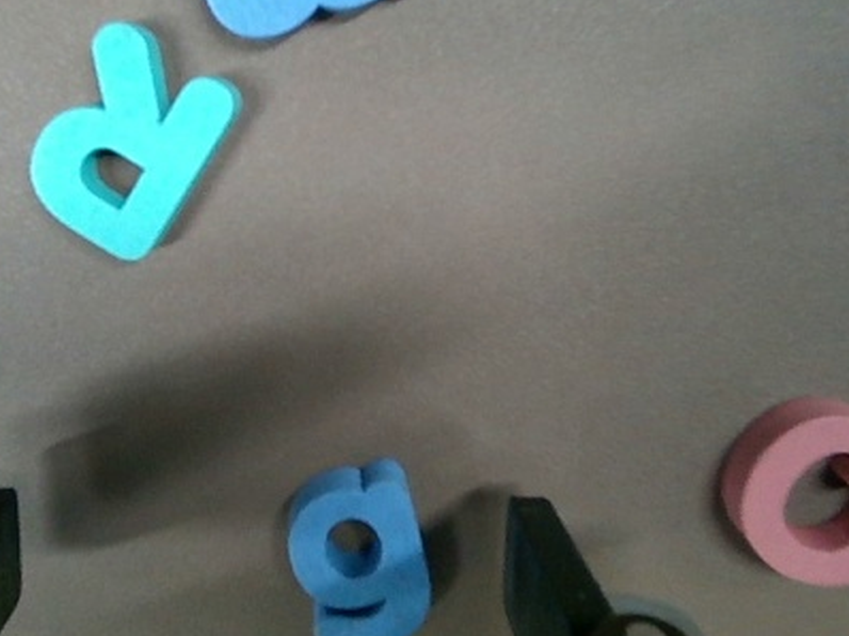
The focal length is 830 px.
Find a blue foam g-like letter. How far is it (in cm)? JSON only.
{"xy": [374, 592], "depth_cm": 14.9}
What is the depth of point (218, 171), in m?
0.143
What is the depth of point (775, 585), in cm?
15.6
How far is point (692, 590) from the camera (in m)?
0.156
